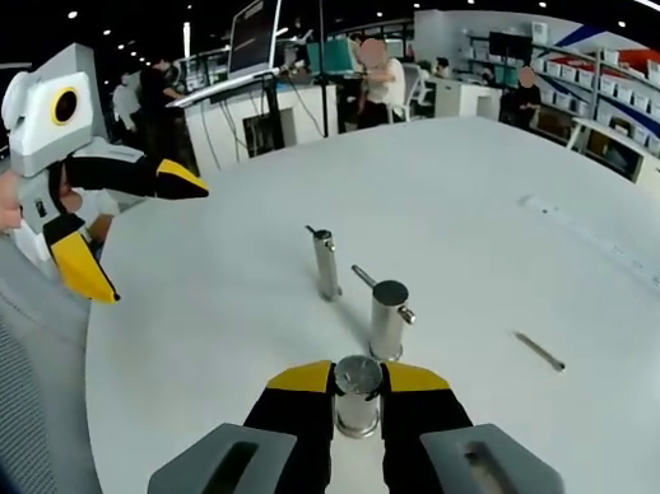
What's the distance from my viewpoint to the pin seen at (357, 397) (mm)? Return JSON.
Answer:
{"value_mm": 97}
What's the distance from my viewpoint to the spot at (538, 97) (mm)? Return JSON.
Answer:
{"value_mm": 2604}
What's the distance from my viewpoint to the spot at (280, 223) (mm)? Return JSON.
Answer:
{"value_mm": 325}
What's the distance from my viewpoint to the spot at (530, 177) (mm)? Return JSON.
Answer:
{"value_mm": 396}
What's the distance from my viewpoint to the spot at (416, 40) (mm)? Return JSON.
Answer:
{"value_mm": 4138}
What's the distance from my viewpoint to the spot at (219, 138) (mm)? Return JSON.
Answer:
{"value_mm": 1749}
